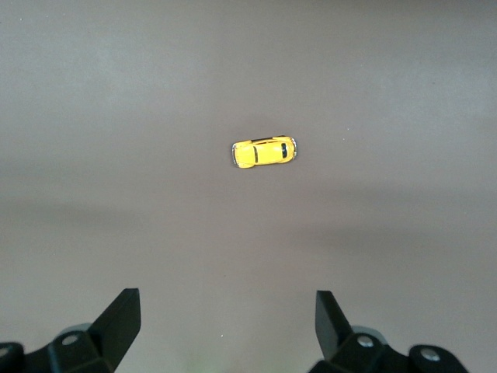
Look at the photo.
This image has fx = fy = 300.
What's your best estimate of how long the yellow car at column 278, row 149 is?
A) 9 inches
B) 2 inches
C) 19 inches
D) 4 inches
Answer: D
Could you tell me the width of the yellow car at column 278, row 149? Round it.
Answer: 2 inches
